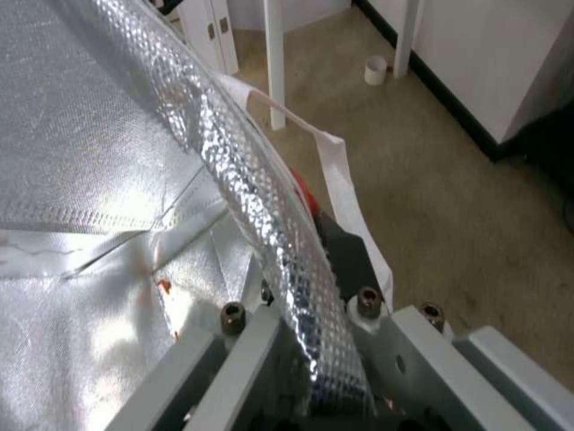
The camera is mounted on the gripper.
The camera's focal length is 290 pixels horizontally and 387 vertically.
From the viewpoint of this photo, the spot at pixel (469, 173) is 37 inches away.
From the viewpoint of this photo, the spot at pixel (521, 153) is 37 inches away.
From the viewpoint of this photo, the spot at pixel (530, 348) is 27 inches away.
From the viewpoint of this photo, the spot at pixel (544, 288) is 30 inches away.
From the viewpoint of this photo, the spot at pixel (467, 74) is 37 inches away.
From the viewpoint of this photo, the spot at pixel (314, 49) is 51 inches away.
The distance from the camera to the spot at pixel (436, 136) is 40 inches.
